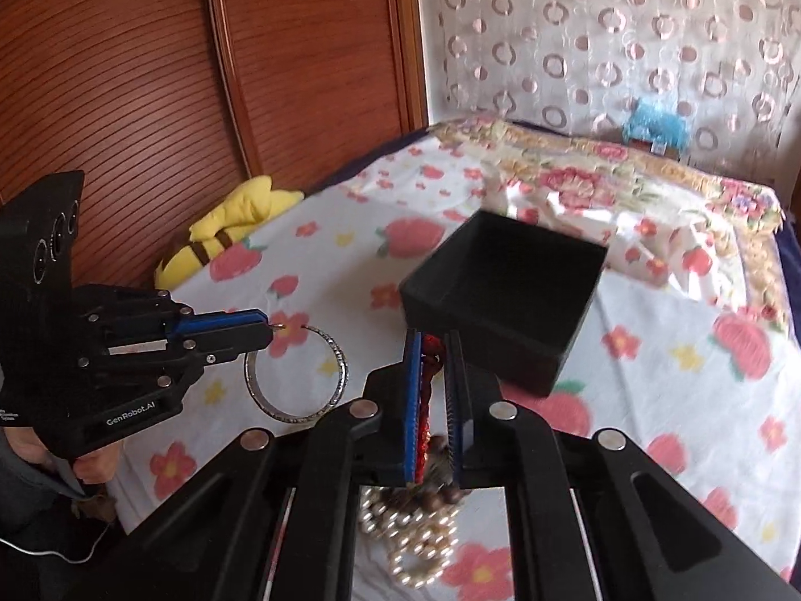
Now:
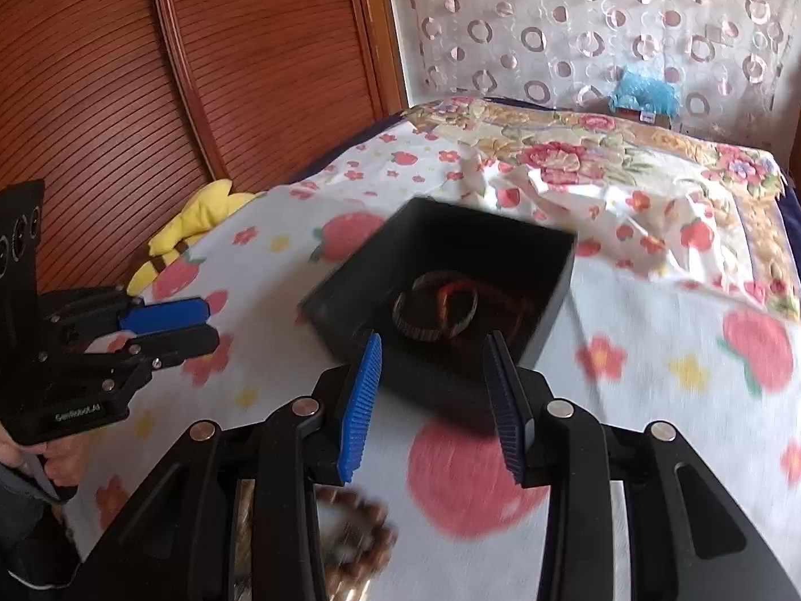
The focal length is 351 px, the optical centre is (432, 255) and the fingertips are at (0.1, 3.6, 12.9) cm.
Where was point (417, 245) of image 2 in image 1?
[475, 247]
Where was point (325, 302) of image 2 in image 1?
[416, 286]
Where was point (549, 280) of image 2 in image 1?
[588, 280]
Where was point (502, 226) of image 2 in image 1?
[549, 237]
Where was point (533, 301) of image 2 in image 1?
[572, 296]
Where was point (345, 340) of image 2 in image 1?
[440, 315]
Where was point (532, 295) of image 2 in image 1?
[570, 292]
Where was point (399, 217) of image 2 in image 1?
[468, 224]
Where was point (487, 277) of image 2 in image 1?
[534, 277]
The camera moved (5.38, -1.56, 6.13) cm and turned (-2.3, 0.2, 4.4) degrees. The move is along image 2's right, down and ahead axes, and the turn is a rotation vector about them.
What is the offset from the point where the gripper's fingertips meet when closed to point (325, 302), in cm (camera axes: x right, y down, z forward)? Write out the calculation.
Same point in image 1: (416, 286)
Lens distortion: small
Without the rotation = (416, 286) rotated by (2.3, -0.2, -4.4) degrees = (417, 273)
Shift in x = 417 - 325 = 92 px
Pixels from centre = 417 - 432 = -15 px
Depth = (focal length * move right - pixels from centre * move ahead) / shift = (351 * 5.38 - (-15) * 6.13) / 92 = (1888.38 - (-91.95)) / 92 = 1980.33 / 92 = 21.5 cm
Right of the camera ~ -6.8 cm
Down from the camera ~ 3.0 cm
From the fingertips = (right, down, depth) - fingertips = (-6.8, 3.0, 21.5) - (0.1, 3.6, 12.9) = (-6.9, -0.6, 8.6) cm
Would closing now pinch that exact spot? no
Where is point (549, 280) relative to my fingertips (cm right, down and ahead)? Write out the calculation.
Same point in image 1: (588, 280)
Lens distortion: too large to triangulate
Depth by eye ~ 22.5 cm
Right of the camera ~ 7.8 cm
Down from the camera ~ 1.6 cm
From the fingertips = (right, down, depth) - fingertips = (7.8, 1.6, 22.5) - (0.1, 3.6, 12.9) = (7.7, -2.0, 9.6) cm
Would closing now pinch that exact spot? no
